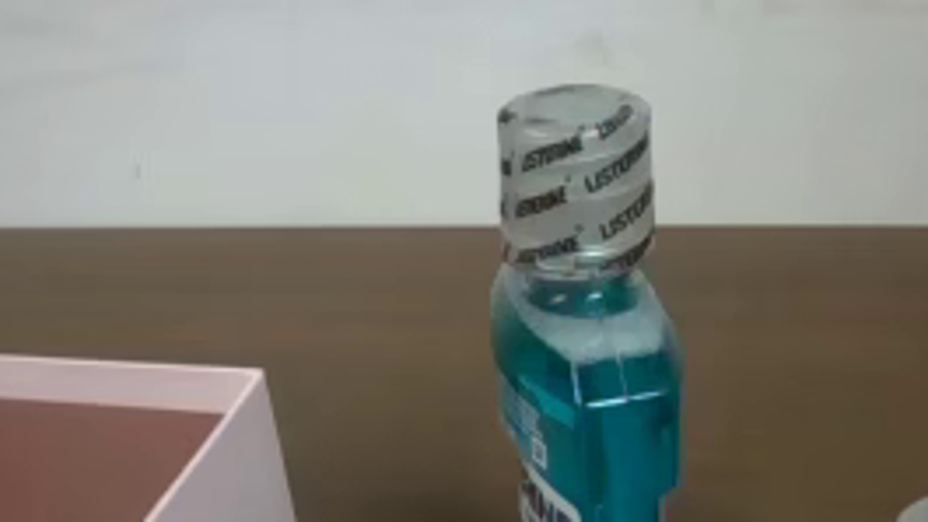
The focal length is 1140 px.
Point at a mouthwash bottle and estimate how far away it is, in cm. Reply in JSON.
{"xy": [583, 324], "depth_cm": 23.1}
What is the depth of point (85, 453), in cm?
34.5
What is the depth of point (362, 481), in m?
0.431
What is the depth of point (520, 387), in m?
0.243
